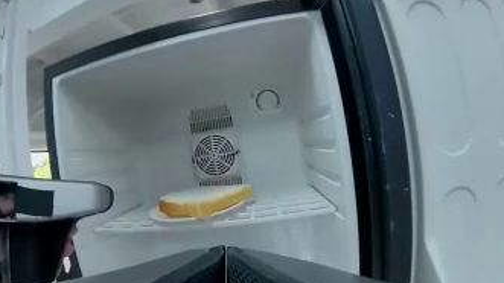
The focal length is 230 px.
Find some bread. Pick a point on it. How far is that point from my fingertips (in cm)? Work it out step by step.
Where the fingertips would meet: at (214, 245), depth ≈ 10.7 cm
Bread: at (192, 204), depth ≈ 29.5 cm
Forward = object depth - fingertip depth = 29.5 - 10.7 = 18.8 cm
Right of the fingertips ≈ -4.1 cm
Down from the fingertips ≈ 3.5 cm
Straight-line distance = sqrt(forward^2 + right^2 + down^2) = sqrt(18.8^2 + (-4.1)^2 + 3.5^2) = 19.6 cm
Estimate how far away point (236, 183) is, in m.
0.46
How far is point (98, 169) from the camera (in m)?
0.35
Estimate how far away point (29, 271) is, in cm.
13.2
